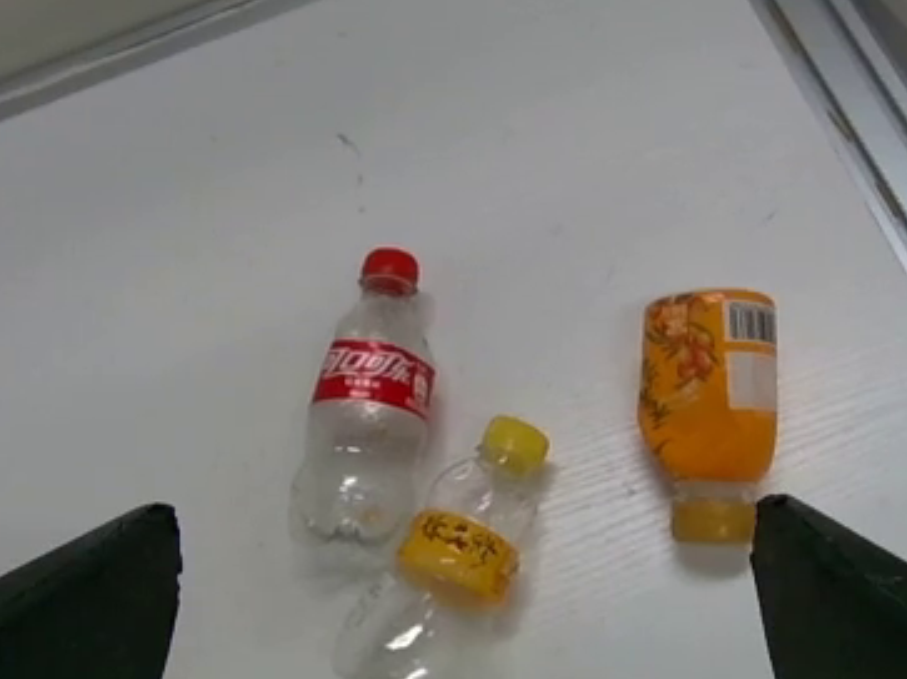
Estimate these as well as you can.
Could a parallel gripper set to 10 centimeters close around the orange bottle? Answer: yes
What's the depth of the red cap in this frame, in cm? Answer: 51.7 centimeters
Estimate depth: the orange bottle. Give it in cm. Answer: 44.4 centimeters
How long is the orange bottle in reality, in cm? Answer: 11.7 centimeters
